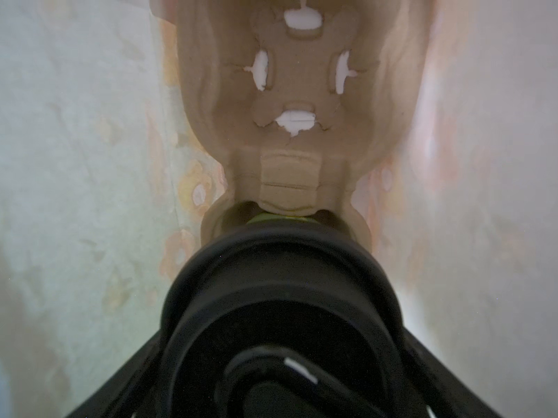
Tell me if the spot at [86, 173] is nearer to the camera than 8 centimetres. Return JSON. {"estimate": false}
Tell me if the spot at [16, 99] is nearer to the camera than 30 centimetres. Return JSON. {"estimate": true}
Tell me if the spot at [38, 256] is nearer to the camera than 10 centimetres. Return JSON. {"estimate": false}
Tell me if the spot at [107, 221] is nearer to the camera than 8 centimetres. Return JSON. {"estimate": false}
